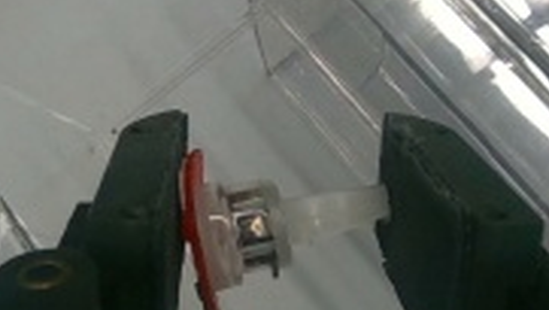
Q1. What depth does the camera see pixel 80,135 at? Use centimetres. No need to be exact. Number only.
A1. 31

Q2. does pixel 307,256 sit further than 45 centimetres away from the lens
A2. no

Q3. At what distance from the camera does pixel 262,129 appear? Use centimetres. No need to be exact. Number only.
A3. 31

